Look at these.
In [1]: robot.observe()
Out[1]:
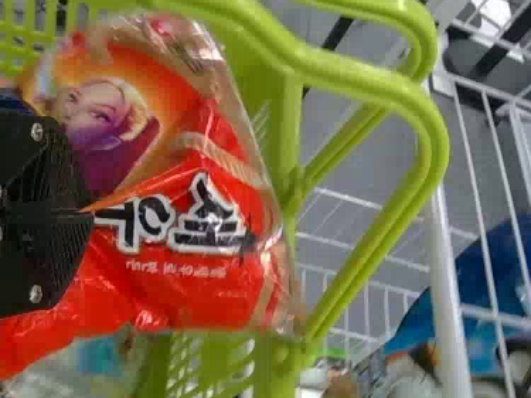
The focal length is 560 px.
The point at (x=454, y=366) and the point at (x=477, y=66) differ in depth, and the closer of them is the point at (x=454, y=366).
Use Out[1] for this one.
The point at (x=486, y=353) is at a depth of 38.2 centimeters.
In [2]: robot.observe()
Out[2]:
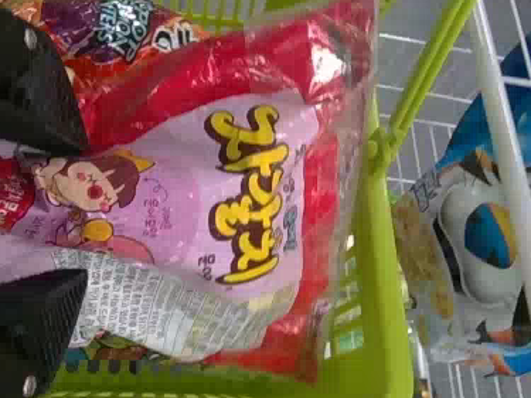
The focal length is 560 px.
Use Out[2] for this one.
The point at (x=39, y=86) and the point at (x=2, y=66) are 1.4 centimeters apart.
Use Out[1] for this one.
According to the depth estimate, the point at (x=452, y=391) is 22.4 centimeters from the camera.
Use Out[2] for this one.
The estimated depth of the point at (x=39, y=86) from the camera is 14.5 centimeters.
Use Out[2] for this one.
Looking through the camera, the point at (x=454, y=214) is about 48.0 centimeters away.
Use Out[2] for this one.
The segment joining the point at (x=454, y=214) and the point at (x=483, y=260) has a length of 4.9 centimeters.
